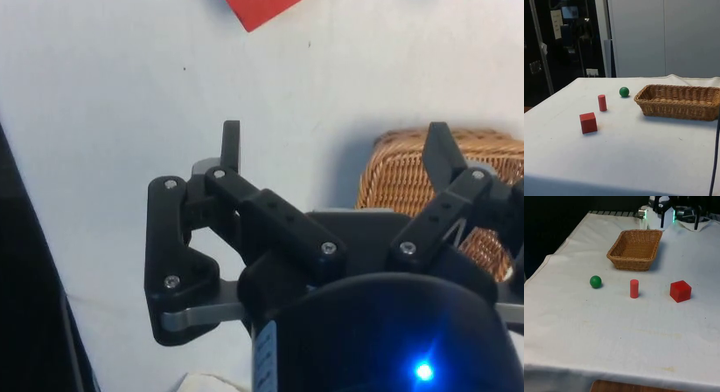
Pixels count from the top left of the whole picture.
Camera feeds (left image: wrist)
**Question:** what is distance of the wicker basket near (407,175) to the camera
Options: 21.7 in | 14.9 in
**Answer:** 21.7 in

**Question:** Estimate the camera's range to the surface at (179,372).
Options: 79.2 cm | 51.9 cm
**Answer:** 79.2 cm

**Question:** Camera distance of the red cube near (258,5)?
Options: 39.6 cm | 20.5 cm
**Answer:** 39.6 cm

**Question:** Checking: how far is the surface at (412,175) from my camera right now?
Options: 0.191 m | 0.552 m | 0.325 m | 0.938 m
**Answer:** 0.552 m

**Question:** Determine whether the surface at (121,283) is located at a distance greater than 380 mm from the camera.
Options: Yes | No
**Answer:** Yes

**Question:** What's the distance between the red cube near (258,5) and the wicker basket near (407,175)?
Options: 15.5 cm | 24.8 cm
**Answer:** 24.8 cm

